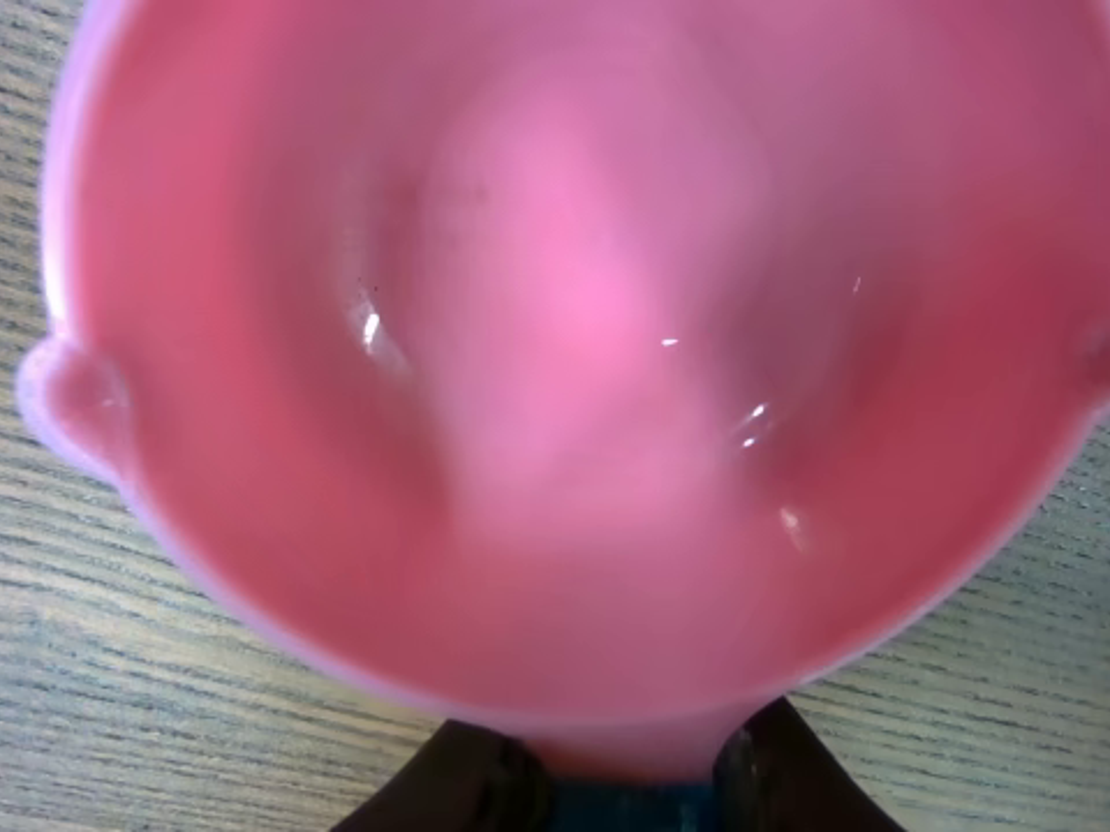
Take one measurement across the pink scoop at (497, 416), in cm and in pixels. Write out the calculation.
Actual span ≈ 13.4 cm
Endpoints: (24, 416), (1106, 416)
Apparent span = 1106 - 24 = 1082 px
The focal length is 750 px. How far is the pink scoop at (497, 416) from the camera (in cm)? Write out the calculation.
Depth = focal length · actual span / apparent span = 750 · 13.4 / 1082 = 9.3 cm
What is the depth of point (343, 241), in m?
0.084
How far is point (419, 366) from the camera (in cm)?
8.8
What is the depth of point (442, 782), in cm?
6.1
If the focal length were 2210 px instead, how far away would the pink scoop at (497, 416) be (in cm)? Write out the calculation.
Depth = focal length · actual span / apparent span = 2210 · 13.4 / 1082 = 27.4 cm
